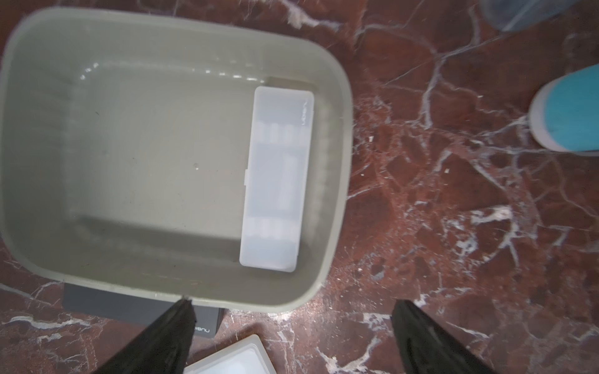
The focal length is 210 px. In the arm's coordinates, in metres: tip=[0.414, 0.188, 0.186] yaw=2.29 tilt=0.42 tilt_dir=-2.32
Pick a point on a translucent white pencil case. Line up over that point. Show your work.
Translucent white pencil case: pixel (276, 181)
Going straight down, the gripper lands at: (300, 228)
Error right in the picture ~ -0.028 m
Error up in the picture ~ 0.051 m
Picture right, in the arm's axes = (cos(yaw), sin(yaw)) = (cos(2.29), sin(2.29)) = (-0.659, 0.752)
Picture up, in the arm's axes = (-sin(yaw), cos(yaw)) = (-0.752, -0.659)
Move = error right * picture right + error up * picture up = -0.028 * (-0.659, 0.752) + 0.051 * (-0.752, -0.659) = (-0.020, -0.055) m
New position = tip + move = (0.414, 0.188) + (-0.020, -0.055) = (0.394, 0.133) m
Distance to move = sqrt((-0.020)**2 + (-0.055)**2) = 0.059 m
Lined up before moving (within 0.02 m)? 0.059 >= 0.02, so no
